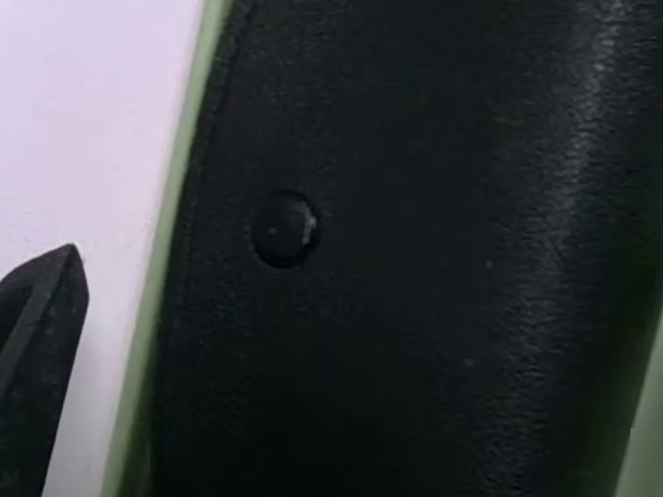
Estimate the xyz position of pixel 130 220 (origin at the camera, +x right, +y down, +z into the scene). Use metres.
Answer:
(-0.036, -0.005, 0.166)

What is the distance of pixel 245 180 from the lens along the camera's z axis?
0.429ft

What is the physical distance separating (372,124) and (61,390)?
0.053m

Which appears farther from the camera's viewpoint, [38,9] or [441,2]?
[38,9]

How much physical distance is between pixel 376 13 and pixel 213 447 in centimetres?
6.5

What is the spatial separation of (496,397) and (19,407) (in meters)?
0.058

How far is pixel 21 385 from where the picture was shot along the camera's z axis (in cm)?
9.7

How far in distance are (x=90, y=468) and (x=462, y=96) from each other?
9.8 centimetres

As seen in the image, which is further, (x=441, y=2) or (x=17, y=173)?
(x=17, y=173)

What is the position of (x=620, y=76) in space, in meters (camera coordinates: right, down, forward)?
(0.036, -0.021, 0.114)

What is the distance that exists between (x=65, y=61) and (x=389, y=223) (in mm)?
81

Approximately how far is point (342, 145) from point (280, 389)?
1.38 inches

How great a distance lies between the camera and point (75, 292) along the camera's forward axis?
11.7 cm

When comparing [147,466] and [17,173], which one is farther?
[17,173]

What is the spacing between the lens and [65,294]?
113 millimetres

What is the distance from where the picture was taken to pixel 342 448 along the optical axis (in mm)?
123

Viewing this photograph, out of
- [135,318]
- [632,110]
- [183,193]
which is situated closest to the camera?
[632,110]

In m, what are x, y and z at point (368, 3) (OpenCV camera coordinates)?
(0.005, -0.033, 0.125)

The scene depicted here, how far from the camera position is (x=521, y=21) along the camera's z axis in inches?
4.58

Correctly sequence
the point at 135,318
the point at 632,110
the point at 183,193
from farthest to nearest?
the point at 135,318, the point at 183,193, the point at 632,110

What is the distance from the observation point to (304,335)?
126mm

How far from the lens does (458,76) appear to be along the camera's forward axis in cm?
11.9

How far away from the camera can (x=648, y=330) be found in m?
0.121
